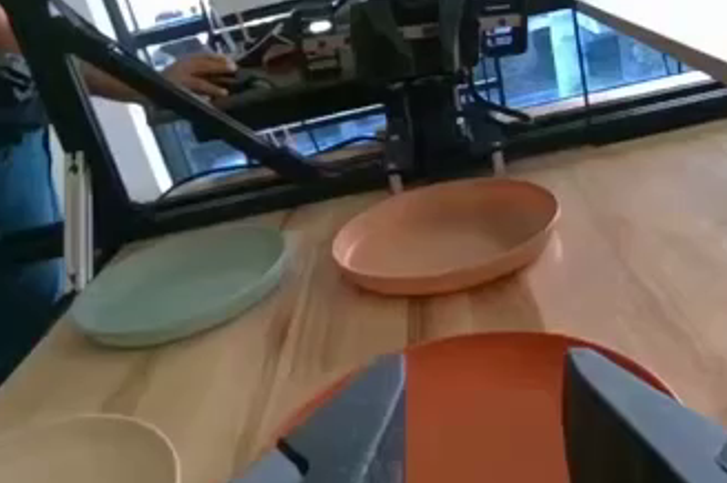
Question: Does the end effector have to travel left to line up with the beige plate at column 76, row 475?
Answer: Yep

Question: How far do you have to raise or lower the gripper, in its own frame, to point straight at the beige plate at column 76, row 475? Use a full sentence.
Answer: The TCP, moving up or down in the gripper's own frame to center on the beige plate at column 76, row 475, needs to go 0.207 m down.

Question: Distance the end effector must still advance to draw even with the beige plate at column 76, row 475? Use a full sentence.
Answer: Moving straight along its axis, the tool tip reaches the level of the beige plate at column 76, row 475 after 0.248 m.

